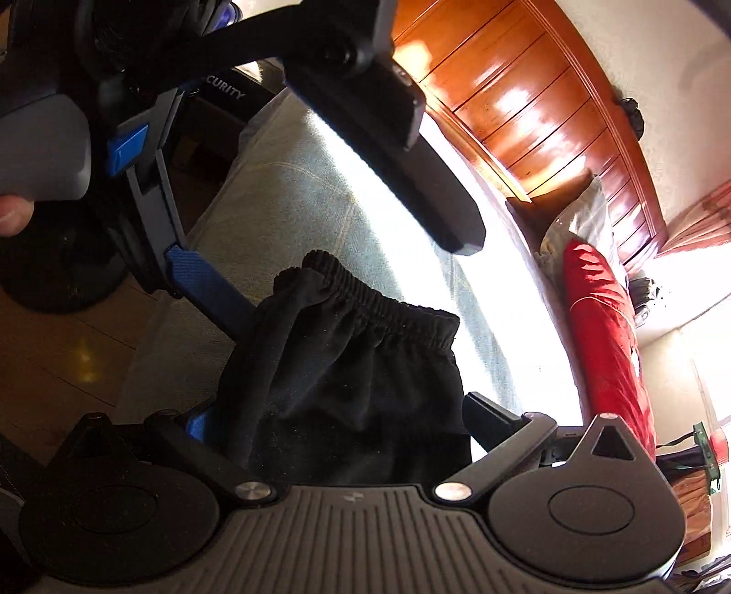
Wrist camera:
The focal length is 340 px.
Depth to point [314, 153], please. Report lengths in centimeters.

31.9 cm

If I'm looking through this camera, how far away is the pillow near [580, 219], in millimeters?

882 mm

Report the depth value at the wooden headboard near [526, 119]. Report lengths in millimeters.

761 mm

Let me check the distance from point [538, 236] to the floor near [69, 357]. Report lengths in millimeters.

1287 mm

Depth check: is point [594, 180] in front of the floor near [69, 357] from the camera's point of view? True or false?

false

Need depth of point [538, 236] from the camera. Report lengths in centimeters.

95.0 cm

